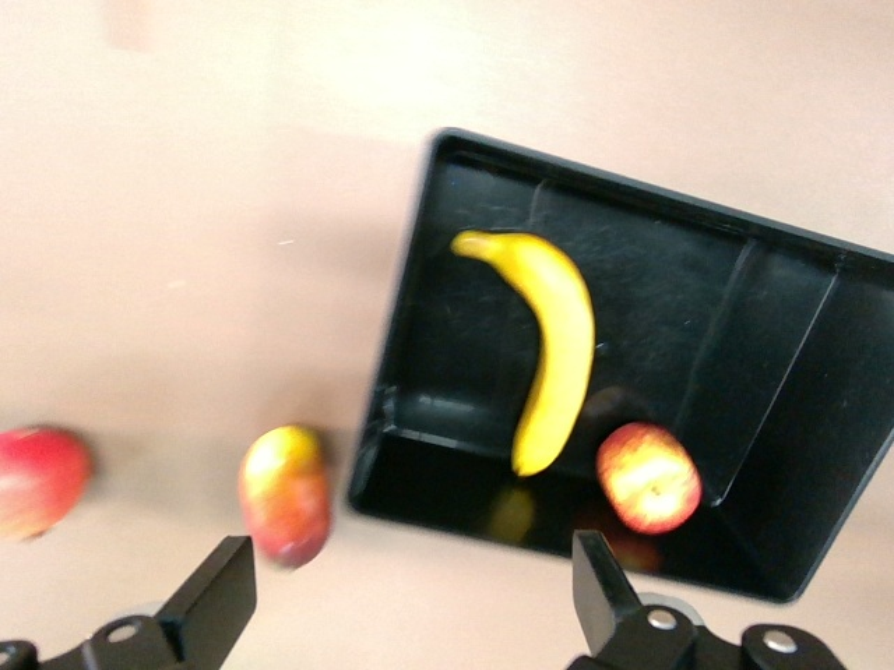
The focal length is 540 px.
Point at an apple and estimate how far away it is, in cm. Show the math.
Location: (650, 480)
Opposite edges: (620, 427), (677, 526)
Size in the image = √((677 - 620)² + (526 - 427)²) = 114 px
True size ≈ 7.9 cm
Depth = focal length × true size / size in the image = 540 × 7.9 / 114 = 37.4 cm
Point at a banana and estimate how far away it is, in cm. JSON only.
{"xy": [532, 265], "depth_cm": 36.0}
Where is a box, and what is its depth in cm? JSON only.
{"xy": [746, 327], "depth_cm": 40.7}
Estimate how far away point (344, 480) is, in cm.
45.4
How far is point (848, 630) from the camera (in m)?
0.514
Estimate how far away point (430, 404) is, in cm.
42.9
